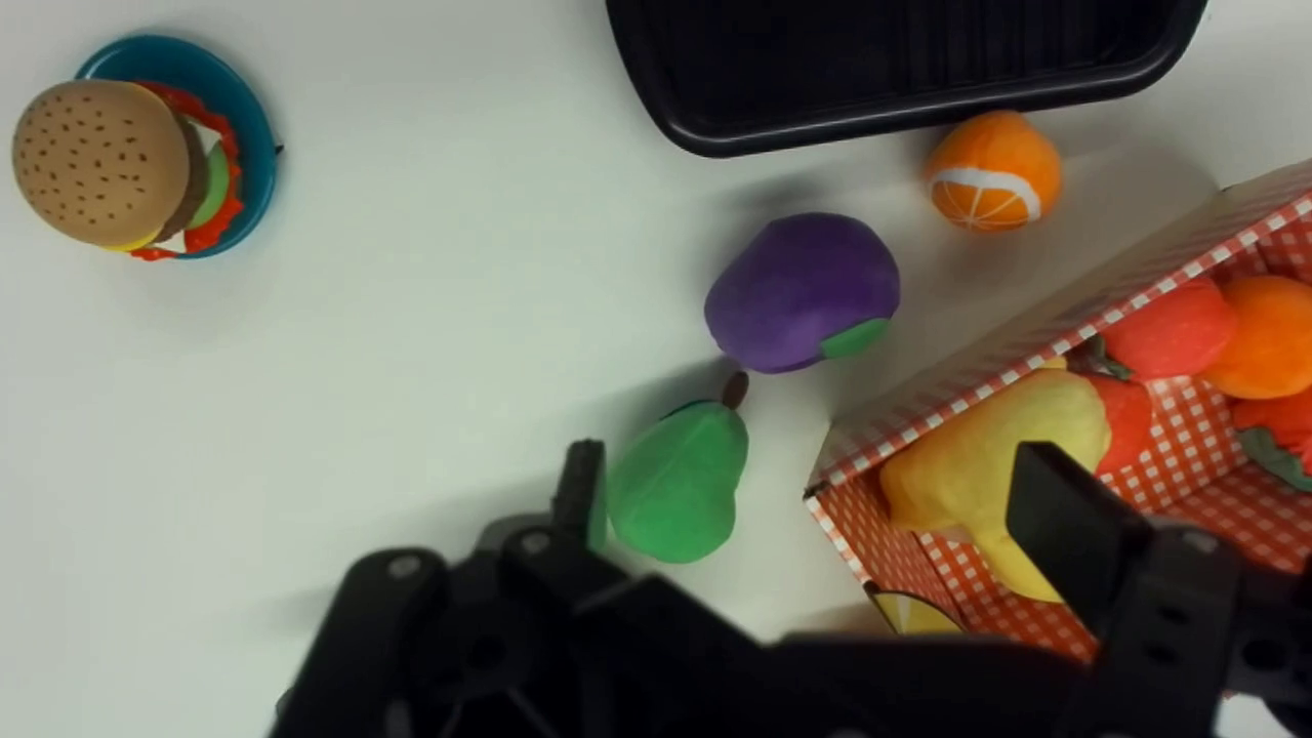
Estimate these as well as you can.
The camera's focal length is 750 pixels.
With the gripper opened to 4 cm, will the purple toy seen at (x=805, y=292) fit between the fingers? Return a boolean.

false

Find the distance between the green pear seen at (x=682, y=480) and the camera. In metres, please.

Its depth is about 0.337 m.

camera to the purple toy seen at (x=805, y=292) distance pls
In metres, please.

Close to 0.314 m.

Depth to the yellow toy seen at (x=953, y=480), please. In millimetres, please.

Approximately 308 mm.

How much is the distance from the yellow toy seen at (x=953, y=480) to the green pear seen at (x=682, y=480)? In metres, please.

The distance is about 0.114 m.

